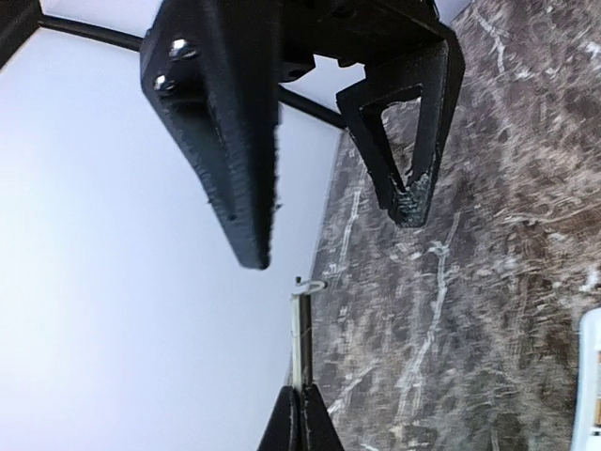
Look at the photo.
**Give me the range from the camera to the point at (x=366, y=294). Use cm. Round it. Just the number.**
43

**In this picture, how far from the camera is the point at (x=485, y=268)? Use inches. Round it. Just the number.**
10

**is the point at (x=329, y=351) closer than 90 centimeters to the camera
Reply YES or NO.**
YES

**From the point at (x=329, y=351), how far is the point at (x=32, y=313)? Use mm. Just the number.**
572

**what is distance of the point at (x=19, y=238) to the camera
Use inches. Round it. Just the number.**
20

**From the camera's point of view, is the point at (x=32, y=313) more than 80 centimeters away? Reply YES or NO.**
NO

